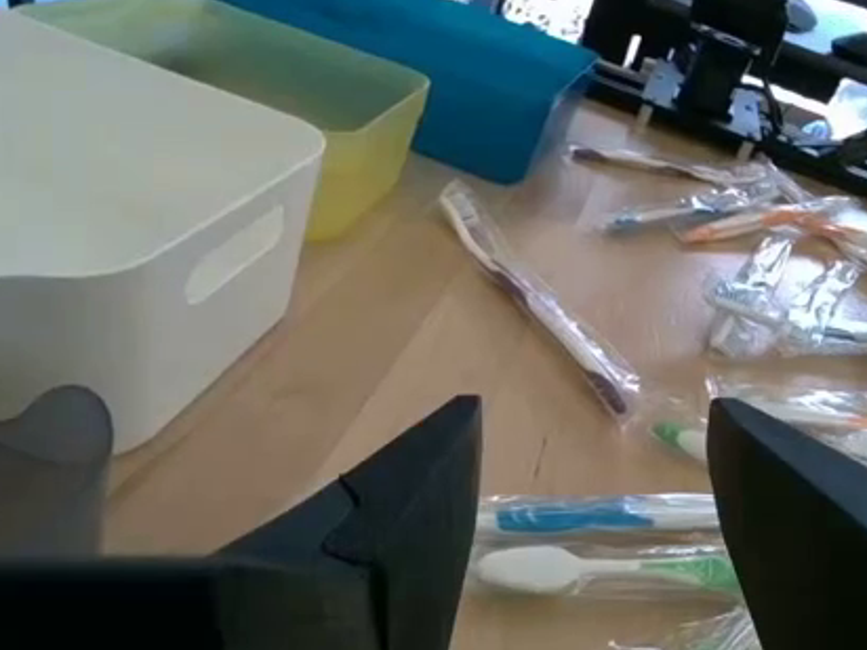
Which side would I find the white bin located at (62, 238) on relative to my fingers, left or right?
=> I'm going with left.
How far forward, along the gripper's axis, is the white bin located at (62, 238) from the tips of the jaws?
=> Around 19.9 cm forward.
